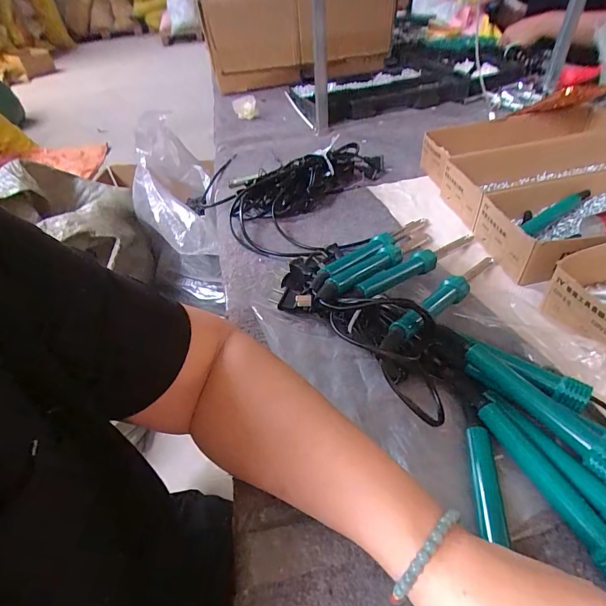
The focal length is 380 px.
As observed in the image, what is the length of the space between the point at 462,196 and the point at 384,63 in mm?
755

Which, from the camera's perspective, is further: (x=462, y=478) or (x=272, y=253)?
(x=272, y=253)

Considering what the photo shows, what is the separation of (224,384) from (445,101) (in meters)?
0.806

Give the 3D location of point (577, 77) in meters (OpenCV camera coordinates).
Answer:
(0.575, -0.471, 0.797)

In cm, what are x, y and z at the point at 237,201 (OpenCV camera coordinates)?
(-9.8, -15.2, 56.8)

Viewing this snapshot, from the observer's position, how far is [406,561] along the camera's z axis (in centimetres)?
18.4

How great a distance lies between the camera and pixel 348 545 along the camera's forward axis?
24.5 cm

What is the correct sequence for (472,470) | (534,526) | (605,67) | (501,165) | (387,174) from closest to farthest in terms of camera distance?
(534,526) → (472,470) → (501,165) → (387,174) → (605,67)

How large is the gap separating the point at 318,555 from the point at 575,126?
28.16 inches

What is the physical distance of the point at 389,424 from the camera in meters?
0.303

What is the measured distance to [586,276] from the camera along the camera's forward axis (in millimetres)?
371

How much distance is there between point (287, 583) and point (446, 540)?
0.108m

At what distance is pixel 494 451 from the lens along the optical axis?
279 millimetres

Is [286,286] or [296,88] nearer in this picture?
[286,286]

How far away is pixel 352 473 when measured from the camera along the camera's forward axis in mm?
216

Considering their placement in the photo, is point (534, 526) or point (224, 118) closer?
point (534, 526)

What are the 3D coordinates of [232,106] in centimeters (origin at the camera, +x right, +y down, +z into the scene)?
(-17.8, -49.3, 95.8)

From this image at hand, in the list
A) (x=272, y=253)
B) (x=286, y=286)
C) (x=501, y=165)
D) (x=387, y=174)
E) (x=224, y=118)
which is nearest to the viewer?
(x=286, y=286)

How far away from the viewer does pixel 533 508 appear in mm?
250

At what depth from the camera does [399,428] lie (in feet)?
0.988

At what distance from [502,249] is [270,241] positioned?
0.285m

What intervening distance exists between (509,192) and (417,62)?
84.6 centimetres

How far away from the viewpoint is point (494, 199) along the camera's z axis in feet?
1.453
